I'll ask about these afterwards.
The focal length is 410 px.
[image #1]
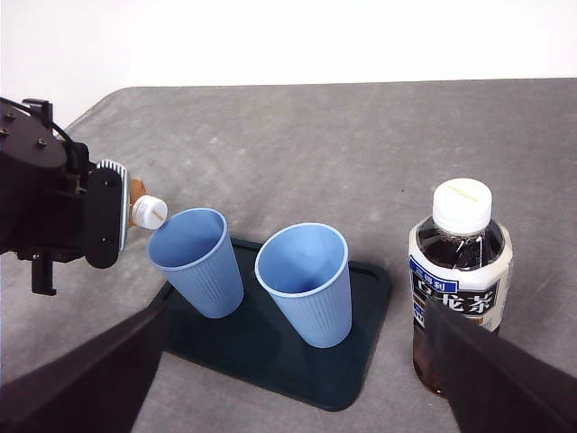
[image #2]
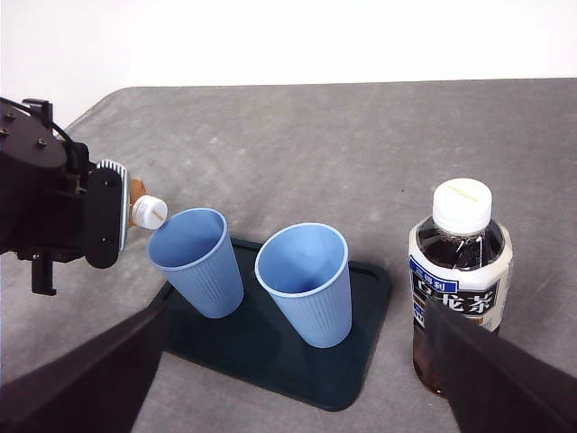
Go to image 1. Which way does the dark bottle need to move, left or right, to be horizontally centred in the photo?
left
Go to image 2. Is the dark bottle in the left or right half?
right
